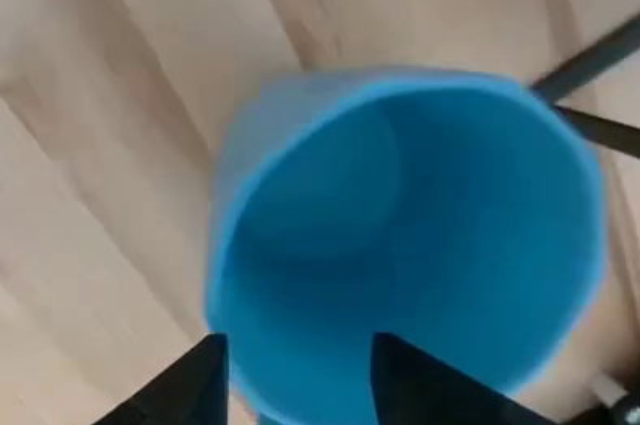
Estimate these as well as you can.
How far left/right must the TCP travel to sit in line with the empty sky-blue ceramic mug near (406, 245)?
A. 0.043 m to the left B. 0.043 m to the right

B

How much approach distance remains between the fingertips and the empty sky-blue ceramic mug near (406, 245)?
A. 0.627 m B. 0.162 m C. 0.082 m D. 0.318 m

C

